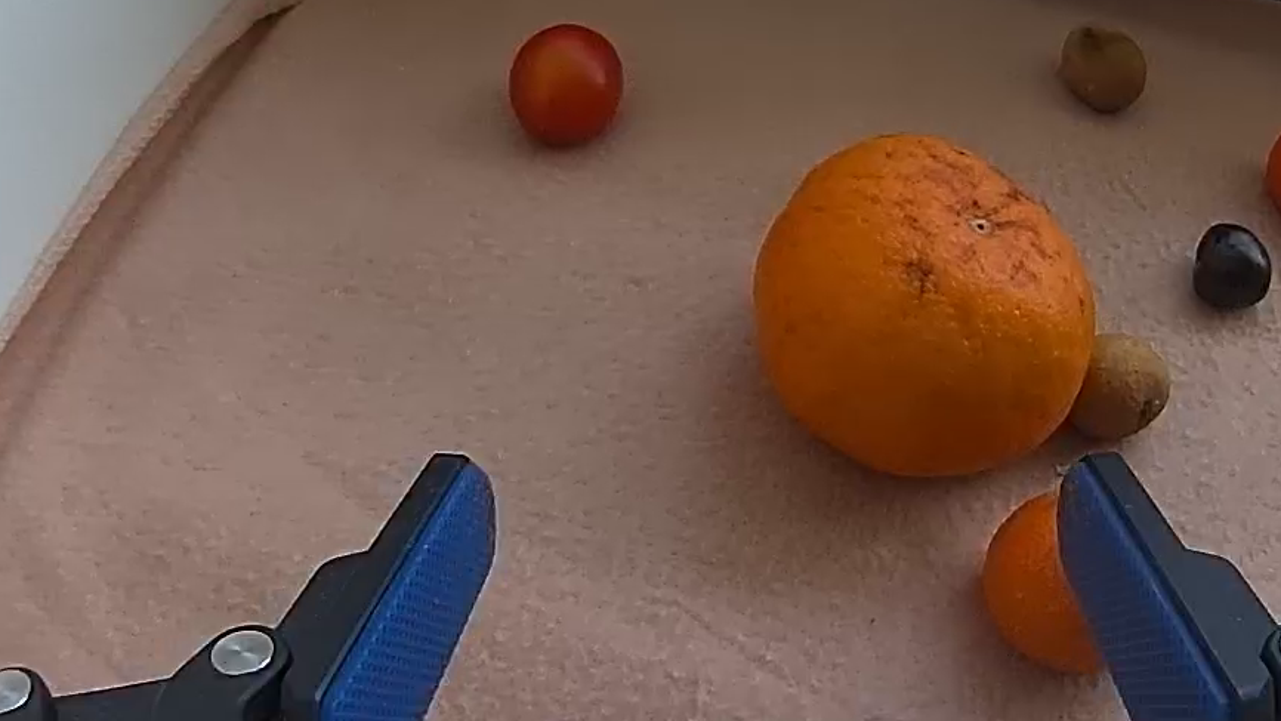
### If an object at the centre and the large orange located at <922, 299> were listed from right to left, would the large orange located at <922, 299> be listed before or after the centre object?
before

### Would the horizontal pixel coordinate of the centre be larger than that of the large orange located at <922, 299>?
no

